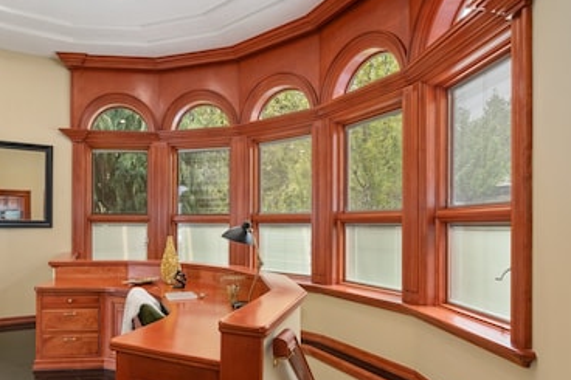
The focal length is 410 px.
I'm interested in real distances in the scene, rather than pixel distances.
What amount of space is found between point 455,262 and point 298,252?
175 cm

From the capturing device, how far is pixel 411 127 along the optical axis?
10.1ft

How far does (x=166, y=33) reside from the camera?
15.0 ft

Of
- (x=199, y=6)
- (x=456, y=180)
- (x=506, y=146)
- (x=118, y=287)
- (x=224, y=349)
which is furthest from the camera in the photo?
(x=199, y=6)

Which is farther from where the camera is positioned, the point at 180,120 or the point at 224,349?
the point at 180,120

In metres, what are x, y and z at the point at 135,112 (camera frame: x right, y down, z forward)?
(-1.94, -0.98, 5.07)

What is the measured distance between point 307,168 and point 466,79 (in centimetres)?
177

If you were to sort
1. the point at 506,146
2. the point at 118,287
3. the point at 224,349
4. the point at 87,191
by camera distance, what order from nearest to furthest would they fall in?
the point at 224,349 → the point at 506,146 → the point at 118,287 → the point at 87,191

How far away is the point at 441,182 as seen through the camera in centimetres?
291

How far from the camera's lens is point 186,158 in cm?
508

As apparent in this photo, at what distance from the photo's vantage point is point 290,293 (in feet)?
7.20

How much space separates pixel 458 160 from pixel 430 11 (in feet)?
3.34

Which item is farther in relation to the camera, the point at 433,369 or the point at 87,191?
the point at 87,191

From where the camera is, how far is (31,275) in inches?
177

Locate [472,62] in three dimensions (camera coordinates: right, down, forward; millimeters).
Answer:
(1031, -705, 2614)

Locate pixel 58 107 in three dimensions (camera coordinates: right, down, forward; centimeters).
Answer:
(-287, -103, 484)

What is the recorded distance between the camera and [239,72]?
488cm

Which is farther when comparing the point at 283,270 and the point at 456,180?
the point at 283,270

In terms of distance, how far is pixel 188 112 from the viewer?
5.10 m

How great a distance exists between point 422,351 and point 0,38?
17.0 ft

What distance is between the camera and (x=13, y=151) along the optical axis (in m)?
4.50

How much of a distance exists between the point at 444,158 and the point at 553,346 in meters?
1.44

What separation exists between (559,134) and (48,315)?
12.0 feet
